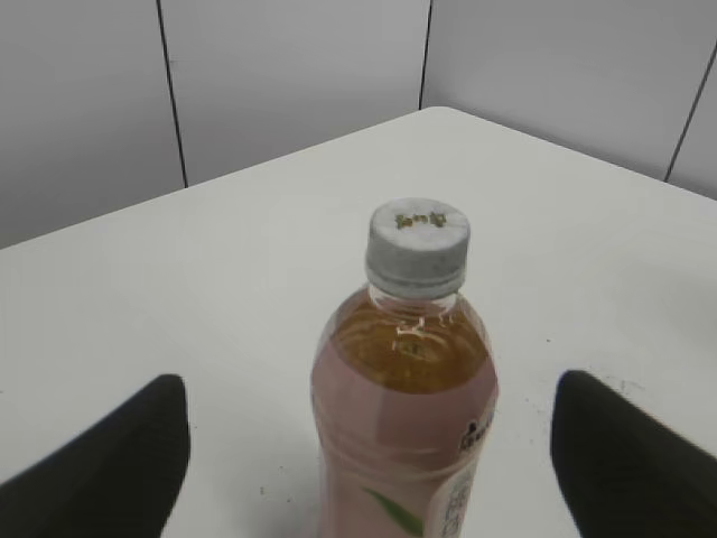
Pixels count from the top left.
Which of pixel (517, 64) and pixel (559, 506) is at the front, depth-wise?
pixel (559, 506)

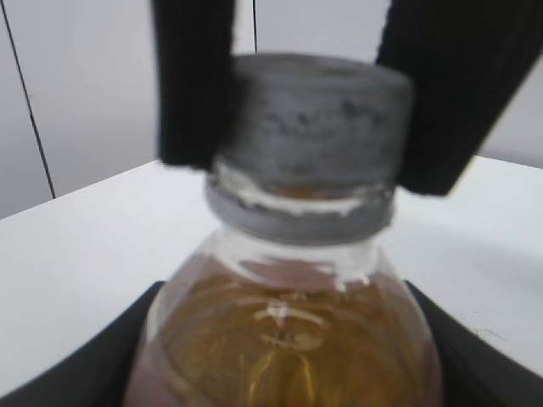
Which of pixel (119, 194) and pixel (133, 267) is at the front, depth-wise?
pixel (133, 267)

